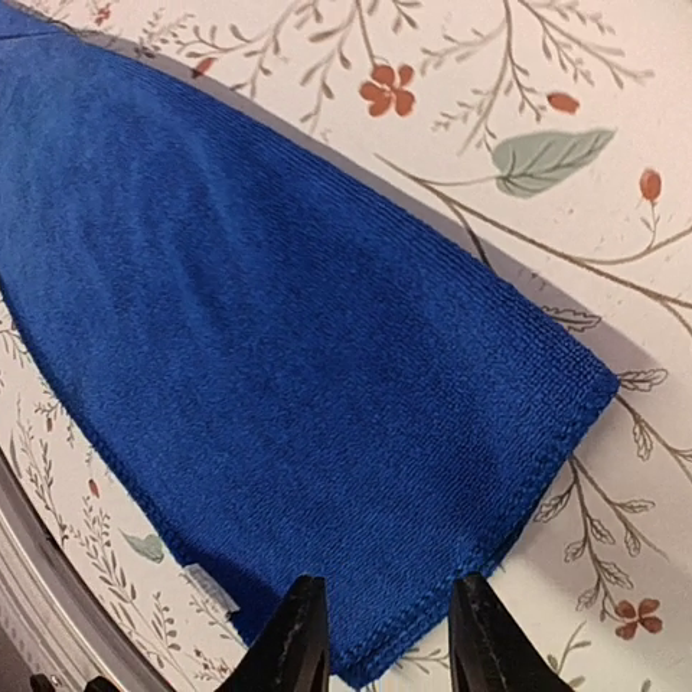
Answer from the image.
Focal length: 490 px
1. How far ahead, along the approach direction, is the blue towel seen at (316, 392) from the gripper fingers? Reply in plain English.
The remaining forward travel before the fingers are even with the blue towel seen at (316, 392) is 5.6 centimetres.
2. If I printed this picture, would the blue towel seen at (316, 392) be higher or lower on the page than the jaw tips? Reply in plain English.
The blue towel seen at (316, 392) is higher in the picture.
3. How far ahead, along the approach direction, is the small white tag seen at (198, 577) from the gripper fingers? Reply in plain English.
The remaining forward travel before the fingers are even with the small white tag seen at (198, 577) is 4.4 centimetres.
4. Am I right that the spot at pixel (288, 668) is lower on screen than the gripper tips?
Yes.
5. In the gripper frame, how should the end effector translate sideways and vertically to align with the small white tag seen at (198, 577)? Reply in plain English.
In the end effector's frame, pointing the fingers straight at the small white tag seen at (198, 577) calls for a shift of 6.8 centimetres to the left and 5.7 centimetres down.
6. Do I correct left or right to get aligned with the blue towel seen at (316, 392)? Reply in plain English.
For alignment with the blue towel seen at (316, 392), the direction of travel is left.
